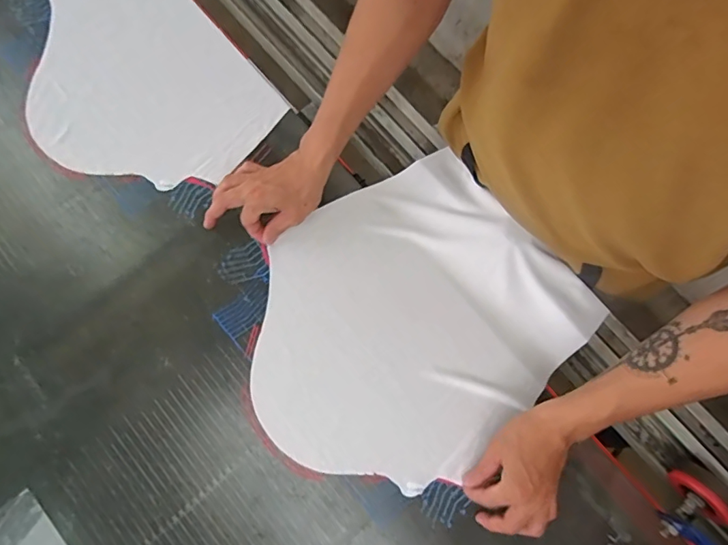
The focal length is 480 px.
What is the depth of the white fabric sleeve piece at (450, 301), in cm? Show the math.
Endpoints: (508, 213), (278, 449)
Actual size ≈ 41.1 cm
Apparent size = sqrt((508 - 278)^2 + (449 - 213)^2) = 330 px
Distance from the camera = focal length * actual size / apparent size = 480 * 41.1 / 330 = 59.8 cm
